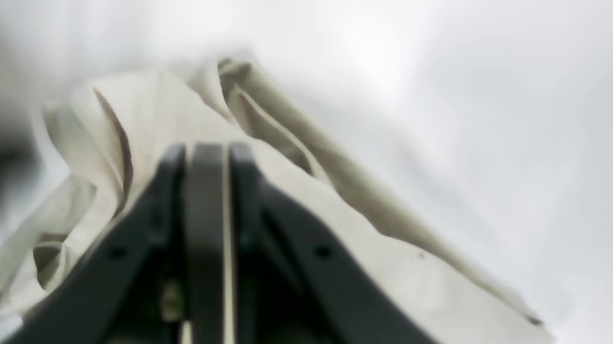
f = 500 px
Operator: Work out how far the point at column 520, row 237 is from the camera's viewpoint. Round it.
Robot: around 20 cm
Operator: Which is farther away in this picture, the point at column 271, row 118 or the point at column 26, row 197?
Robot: the point at column 26, row 197
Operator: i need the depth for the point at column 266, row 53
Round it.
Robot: around 27 cm
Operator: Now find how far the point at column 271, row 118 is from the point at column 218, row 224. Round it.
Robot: around 17 cm
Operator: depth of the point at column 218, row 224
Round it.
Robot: around 9 cm
